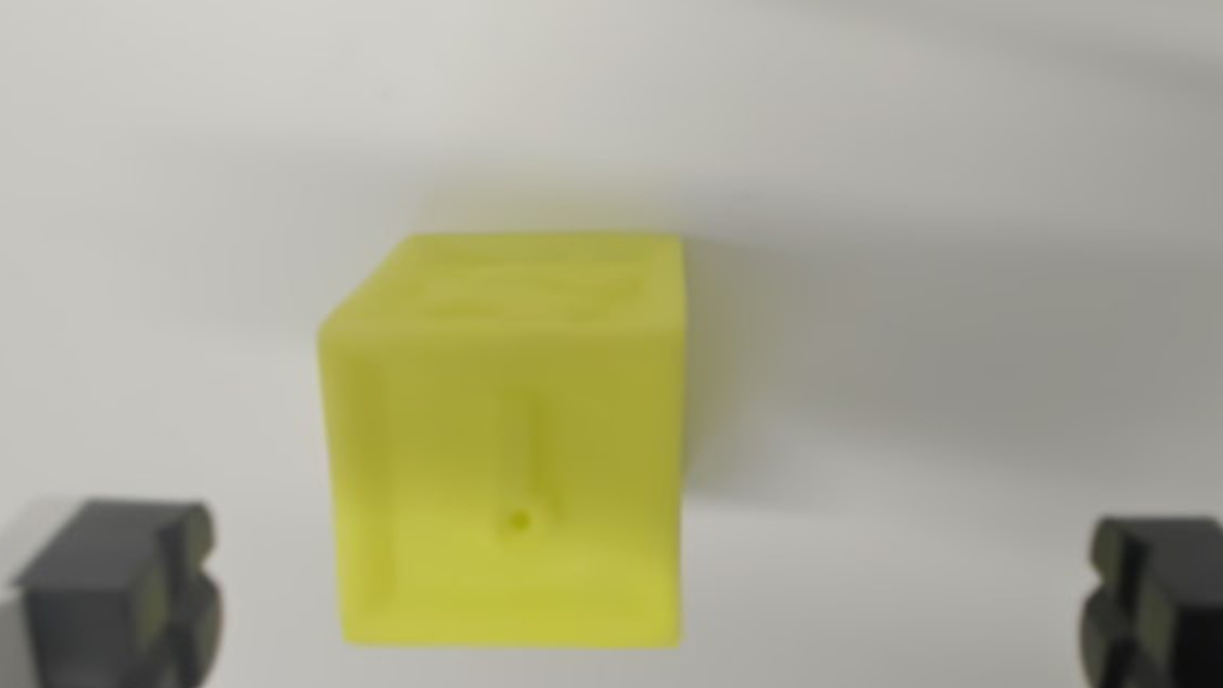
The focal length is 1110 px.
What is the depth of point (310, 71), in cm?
20.4
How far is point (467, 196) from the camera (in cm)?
21.0
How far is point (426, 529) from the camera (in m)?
0.175
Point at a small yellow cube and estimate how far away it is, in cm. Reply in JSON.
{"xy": [505, 369], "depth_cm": 16.7}
